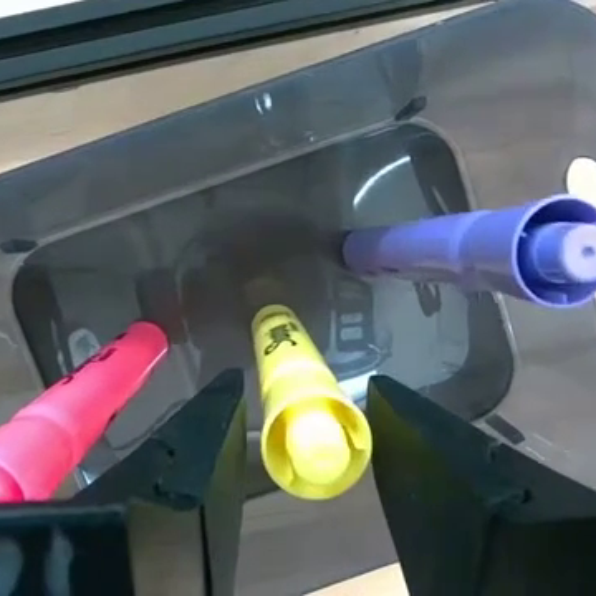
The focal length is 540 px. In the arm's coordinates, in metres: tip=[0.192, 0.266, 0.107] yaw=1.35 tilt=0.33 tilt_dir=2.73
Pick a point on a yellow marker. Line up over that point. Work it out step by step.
Yellow marker: pixel (293, 373)
Where the gripper would land: (314, 396)
Gap right in the image ~ -0.004 m
Gap up in the image ~ 0.006 m
Image right, in the arm's axes = (cos(yaw), sin(yaw)) = (cos(1.35), sin(1.35)) = (0.219, 0.976)
Image up, in the arm's axes = (-sin(yaw), cos(yaw)) = (-0.976, 0.219)
Move = gap right * image right + gap up * image up = -0.004 * (0.219, 0.976) + 0.006 * (-0.976, 0.219) = (-0.007, -0.003) m
Target = tip + move = (0.192, 0.266) + (-0.007, -0.003) = (0.185, 0.263) m
Length of the move = sqrt((-0.007)**2 + (-0.003)**2) = 0.008 m
Lined up to begin with (within 0.02 m)? 0.008 < 0.02, so yes
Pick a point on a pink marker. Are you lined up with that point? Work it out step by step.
Pink marker: pixel (47, 434)
Where the gripper would land: (314, 396)
Gap right in the image ~ -0.051 m
Gap up in the image ~ -0.005 m
Image right, in the arm's axes = (cos(yaw), sin(yaw)) = (cos(1.35), sin(1.35)) = (0.219, 0.976)
Image up, in the arm's axes = (-sin(yaw), cos(yaw)) = (-0.976, 0.219)
Move = gap right * image right + gap up * image up = -0.051 * (0.219, 0.976) + (-0.005) * (-0.976, 0.219) = (-0.006, -0.051) m
Target = tip + move = (0.192, 0.266) + (-0.006, -0.051) = (0.186, 0.215) m
Length of the move = sqrt((-0.006)**2 + (-0.051)**2) = 0.051 m
Lined up (within 0.02 m)? 0.051 >= 0.02, so no
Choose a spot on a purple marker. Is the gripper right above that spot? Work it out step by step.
Purple marker: pixel (492, 254)
Where the gripper would land: (314, 396)
Gap right in the image ~ 0.028 m
Gap up in the image ~ 0.028 m
Image right, in the arm's axes = (cos(yaw), sin(yaw)) = (cos(1.35), sin(1.35)) = (0.219, 0.976)
Image up, in the arm's axes = (-sin(yaw), cos(yaw)) = (-0.976, 0.219)
Move = gap right * image right + gap up * image up = 0.028 * (0.219, 0.976) + 0.028 * (-0.976, 0.219) = (-0.021, 0.033) m
Target = tip + move = (0.192, 0.266) + (-0.021, 0.033) = (0.171, 0.299) m
Length of the move = sqrt((-0.021)**2 + 0.033**2) = 0.039 m
Lined up (within 0.02 m)? 0.039 >= 0.02, so no
